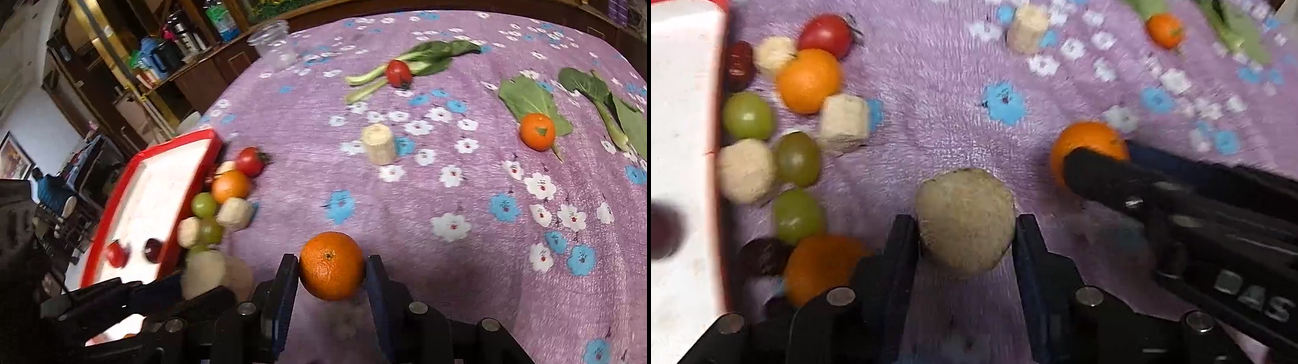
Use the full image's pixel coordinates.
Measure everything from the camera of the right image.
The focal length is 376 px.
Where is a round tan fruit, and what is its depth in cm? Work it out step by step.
Location: (966, 227)
Edges: (956, 169), (979, 273)
Span in pixels = √((979 - 956)² + (273 - 169)²) = 107 px
True span ≈ 3.4 cm
Distance = focal length · true span / span in pixels = 376 · 3.4 / 107 = 11.9 cm
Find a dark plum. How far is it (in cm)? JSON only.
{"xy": [654, 230], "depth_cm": 11.7}
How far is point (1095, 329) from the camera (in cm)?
6.4
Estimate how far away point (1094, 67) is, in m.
0.256
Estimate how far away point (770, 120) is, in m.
0.172
